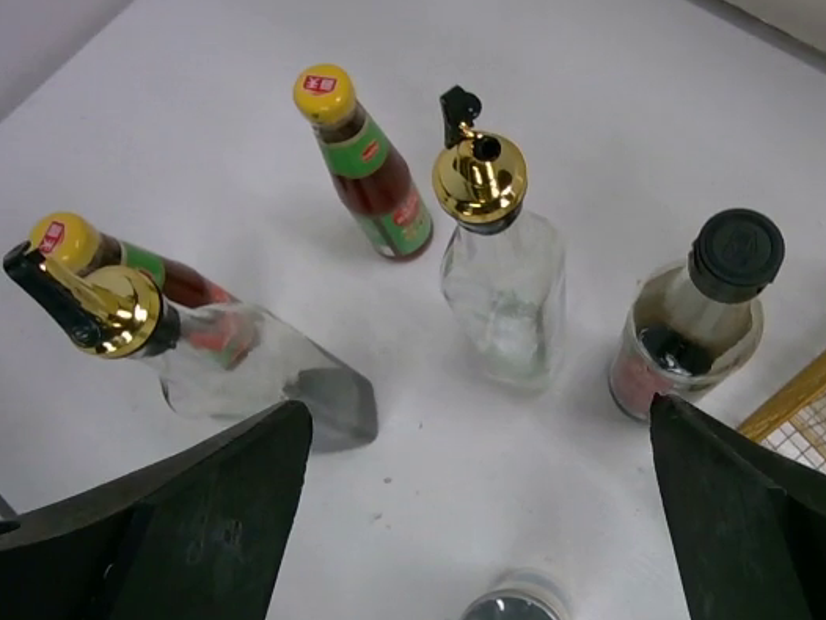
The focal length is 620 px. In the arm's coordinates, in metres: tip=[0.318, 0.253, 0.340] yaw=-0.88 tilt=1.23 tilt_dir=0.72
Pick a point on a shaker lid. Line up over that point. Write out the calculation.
Shaker lid: pixel (737, 256)
Where the gripper would land: (535, 511)
Error right in the picture ≈ 0.087 m
Error up in the picture ≈ 0.069 m
Picture right, in the arm's axes = (cos(yaw), sin(yaw)) = (cos(-0.88), sin(-0.88)) = (0.637, -0.771)
Picture up, in the arm's axes = (-sin(yaw), cos(yaw)) = (0.771, 0.637)
Move = error right * picture right + error up * picture up = 0.087 * (0.637, -0.771) + 0.069 * (0.771, 0.637) = (0.109, -0.023) m
Target = tip + move = (0.318, 0.253) + (0.109, -0.023) = (0.427, 0.230) m
Length of the move = sqrt(0.109^2 + (-0.023)^2) = 0.111 m
Lined up before moving (within 0.02 m)? 0.111 >= 0.02, so no
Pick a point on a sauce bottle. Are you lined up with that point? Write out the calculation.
Sauce bottle: pixel (369, 173)
Where the gripper would land: (535, 511)
Error right in the picture ≈ -0.092 m
Error up in the picture ≈ 0.197 m
Picture right, in the arm's axes = (cos(yaw), sin(yaw)) = (cos(-0.88), sin(-0.88)) = (0.637, -0.771)
Picture up, in the arm's axes = (-sin(yaw), cos(yaw)) = (0.771, 0.637)
Move = error right * picture right + error up * picture up = -0.092 * (0.637, -0.771) + 0.197 * (0.771, 0.637) = (0.093, 0.196) m
Target = tip + move = (0.318, 0.253) + (0.093, 0.196) = (0.411, 0.449) m
Length of the move = sqrt(0.093^2 + 0.196^2) = 0.217 m
Lined up (within 0.02 m)? 0.217 >= 0.02, so no
